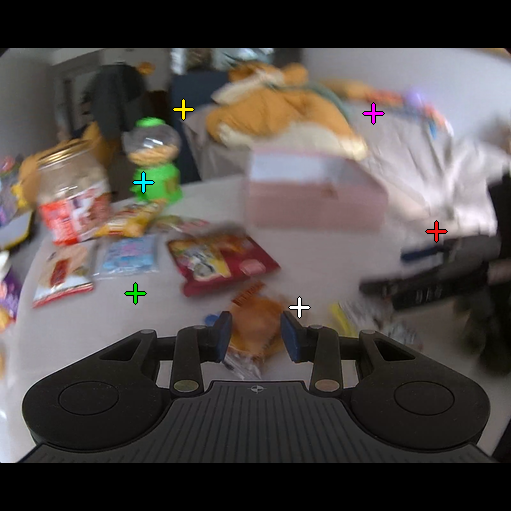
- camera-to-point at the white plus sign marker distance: 0.21 metres
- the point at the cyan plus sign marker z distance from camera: 0.34 metres
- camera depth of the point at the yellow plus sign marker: 1.23 metres
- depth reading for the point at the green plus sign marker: 0.21 metres
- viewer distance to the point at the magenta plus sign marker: 0.86 metres
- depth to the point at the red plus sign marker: 0.48 metres
